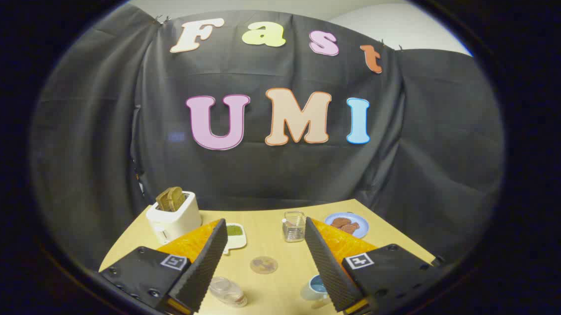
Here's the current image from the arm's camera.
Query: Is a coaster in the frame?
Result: Yes.
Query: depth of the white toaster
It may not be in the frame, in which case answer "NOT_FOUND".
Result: Approximately 35.2 centimeters.
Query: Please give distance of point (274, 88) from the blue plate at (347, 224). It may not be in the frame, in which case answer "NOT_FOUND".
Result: Approximately 76.7 centimeters.
